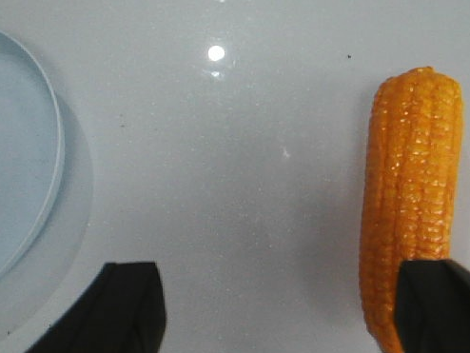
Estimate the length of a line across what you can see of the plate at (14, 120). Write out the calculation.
Actual size ≈ 13.5 cm
Opposite edges: (15, 41), (15, 263)
Size in pixels = 263 − 41 = 222 px
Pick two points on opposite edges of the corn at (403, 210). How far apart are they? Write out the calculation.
Actual size ≈ 4.0 cm
Opposite edges: (362, 207), (452, 215)
Size in pixels = √((452 − 362)² + (215 − 207)²) = 90 px
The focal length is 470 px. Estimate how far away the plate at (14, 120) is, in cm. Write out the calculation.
Distance from the camera = focal length × actual size ÷ size in pixels = 470 × 13.5 ÷ 222 = 28.6 cm
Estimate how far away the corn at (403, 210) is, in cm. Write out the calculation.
Distance from the camera = focal length × actual size ÷ size in pixels = 470 × 4.0 ÷ 90 = 20.9 cm
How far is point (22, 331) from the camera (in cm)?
25.6
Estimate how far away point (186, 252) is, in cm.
25.8
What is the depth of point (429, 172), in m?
0.212
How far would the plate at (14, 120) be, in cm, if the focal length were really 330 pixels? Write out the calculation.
Distance from the camera = focal length × actual size ÷ size in pixels = 330 × 13.5 ÷ 222 = 20.1 cm
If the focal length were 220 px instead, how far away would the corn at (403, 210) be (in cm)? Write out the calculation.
Distance from the camera = focal length × actual size ÷ size in pixels = 220 × 4.0 ÷ 90 = 9.8 cm
